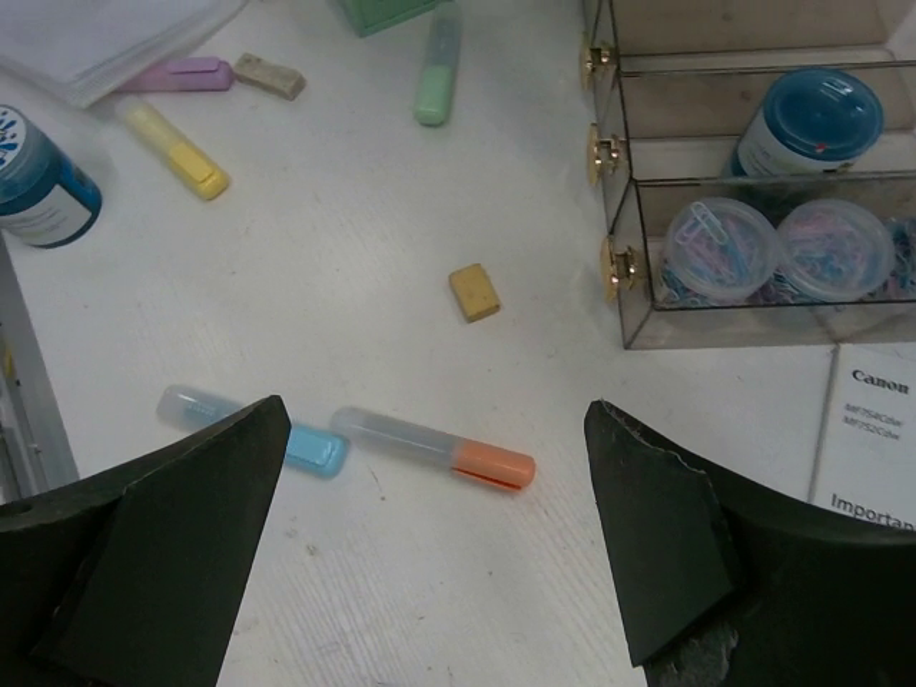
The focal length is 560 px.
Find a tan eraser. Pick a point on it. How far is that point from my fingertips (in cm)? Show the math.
Where the fingertips would meet: at (434, 414), depth ≈ 14.9 cm
Tan eraser: at (473, 286), depth ≈ 35.2 cm
Forward = object depth − fingertip depth = 35.2 − 14.9 = 20.3 cm
Right of the fingertips ≈ 1.5 cm
Down from the fingertips ≈ -5.7 cm
Straight-line distance = √(forward² + right² + down²) = √(20.3² + 1.5² + (-5.7)²) = 21.1 cm
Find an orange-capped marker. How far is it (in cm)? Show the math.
Pixel: (504, 468)
Edges: (330, 421), (532, 476)
Span in the image = √((532 − 330)² + (476 − 421)²) = 209 px
Physical span ≈ 12.1 cm
Depth = focal length × physical span ÷ span in the image = 560 × 12.1 ÷ 209 = 32.4 cm
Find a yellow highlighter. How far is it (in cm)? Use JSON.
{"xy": [202, 175], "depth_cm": 39.0}
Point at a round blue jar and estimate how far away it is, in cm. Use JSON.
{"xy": [819, 118], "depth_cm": 31.2}
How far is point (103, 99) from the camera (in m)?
0.440
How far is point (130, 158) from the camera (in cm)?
41.8
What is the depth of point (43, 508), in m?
0.077
